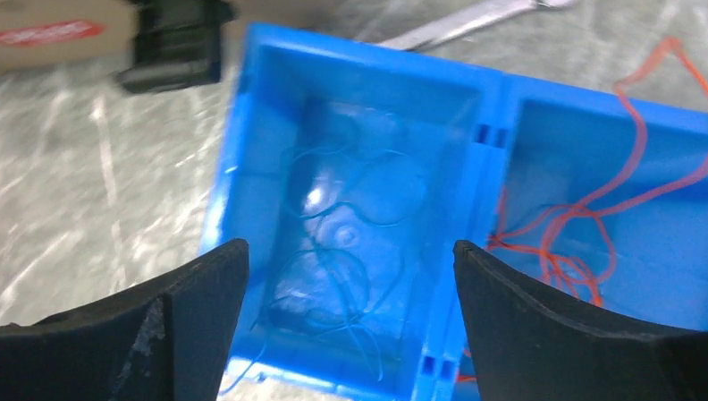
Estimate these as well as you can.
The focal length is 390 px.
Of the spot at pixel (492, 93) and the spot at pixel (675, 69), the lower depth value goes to the spot at pixel (492, 93).
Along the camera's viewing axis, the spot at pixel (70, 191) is 36.0 centimetres out.
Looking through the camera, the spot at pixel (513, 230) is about 31.8 centimetres away.
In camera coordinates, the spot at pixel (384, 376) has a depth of 30.2 centimetres.
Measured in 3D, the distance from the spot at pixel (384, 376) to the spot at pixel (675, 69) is 34.3 centimetres.
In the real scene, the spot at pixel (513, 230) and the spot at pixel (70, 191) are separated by 39.7 centimetres, point to point.
